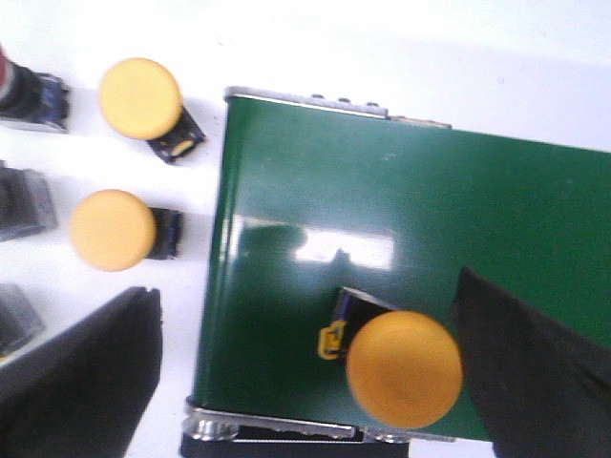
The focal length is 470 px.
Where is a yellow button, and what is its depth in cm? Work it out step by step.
Location: (404, 367)
Edges: (404, 311), (404, 427)
Span in pixels = 427 - 311 = 116 px
Physical span ≈ 3.5 cm
Distance = focal length * physical span / span in pixels = 470 * 3.5 / 116 = 14.2 cm
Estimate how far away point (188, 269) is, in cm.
29.2
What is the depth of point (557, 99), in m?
0.313
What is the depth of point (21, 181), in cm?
25.9
